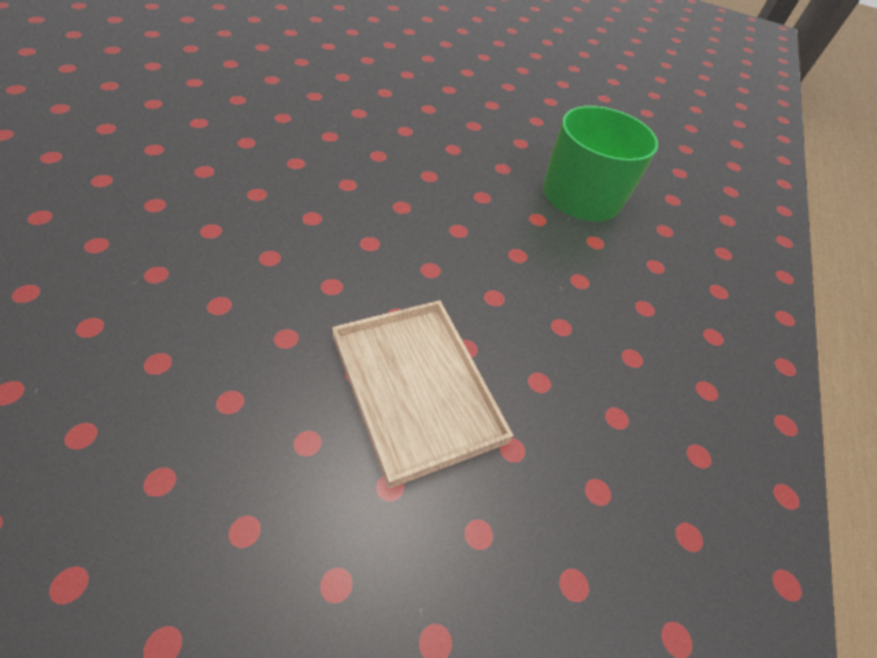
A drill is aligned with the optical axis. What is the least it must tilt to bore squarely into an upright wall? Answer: 52 degrees
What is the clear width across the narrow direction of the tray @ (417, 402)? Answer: 0.07 m
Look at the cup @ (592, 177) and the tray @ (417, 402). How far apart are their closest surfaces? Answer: 0.16 m
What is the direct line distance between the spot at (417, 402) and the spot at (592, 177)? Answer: 0.23 m
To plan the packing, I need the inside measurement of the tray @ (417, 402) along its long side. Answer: 0.10 m
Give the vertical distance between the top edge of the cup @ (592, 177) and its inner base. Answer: 0.06 m
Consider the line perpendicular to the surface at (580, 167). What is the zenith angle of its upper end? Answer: 89 degrees
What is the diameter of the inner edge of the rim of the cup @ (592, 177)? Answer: 0.07 m
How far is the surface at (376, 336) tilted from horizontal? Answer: 0 degrees
